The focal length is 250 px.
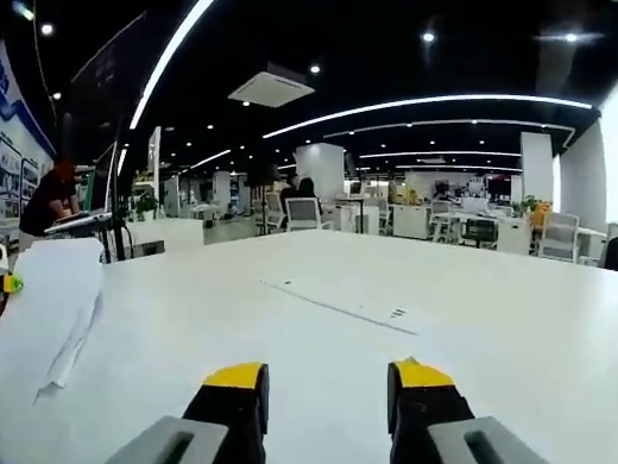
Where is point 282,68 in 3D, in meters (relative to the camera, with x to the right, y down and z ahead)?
(-0.387, -2.159, 2.774)

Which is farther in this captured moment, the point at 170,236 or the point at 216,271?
the point at 170,236

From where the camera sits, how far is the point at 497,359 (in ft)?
0.544

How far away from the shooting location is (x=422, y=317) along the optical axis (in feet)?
0.917

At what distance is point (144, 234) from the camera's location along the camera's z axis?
78.28 inches

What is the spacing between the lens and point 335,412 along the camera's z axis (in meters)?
0.141

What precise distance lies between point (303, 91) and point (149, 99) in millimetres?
2419

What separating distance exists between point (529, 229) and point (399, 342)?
9.899 feet

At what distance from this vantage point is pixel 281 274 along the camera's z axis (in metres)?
0.473

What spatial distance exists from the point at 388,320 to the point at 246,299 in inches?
8.10

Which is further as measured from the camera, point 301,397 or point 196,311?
point 196,311

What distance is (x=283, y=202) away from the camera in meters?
3.603

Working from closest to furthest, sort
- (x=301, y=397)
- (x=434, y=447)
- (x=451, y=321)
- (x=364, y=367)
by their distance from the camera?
(x=434, y=447) < (x=301, y=397) < (x=364, y=367) < (x=451, y=321)

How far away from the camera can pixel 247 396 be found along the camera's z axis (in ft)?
0.239

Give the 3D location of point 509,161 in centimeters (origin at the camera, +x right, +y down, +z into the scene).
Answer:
(411.2, -159.8, 382.8)

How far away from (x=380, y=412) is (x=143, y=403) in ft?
0.601

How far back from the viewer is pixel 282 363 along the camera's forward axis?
0.204m

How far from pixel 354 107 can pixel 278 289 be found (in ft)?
14.307

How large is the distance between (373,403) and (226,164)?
5121 millimetres

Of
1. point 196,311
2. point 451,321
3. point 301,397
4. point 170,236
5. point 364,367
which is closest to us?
point 301,397

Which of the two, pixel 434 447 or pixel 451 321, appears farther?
pixel 451 321

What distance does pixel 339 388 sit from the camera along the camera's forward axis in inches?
6.58

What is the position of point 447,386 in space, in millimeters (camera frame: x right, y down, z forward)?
(52, 58, 71)
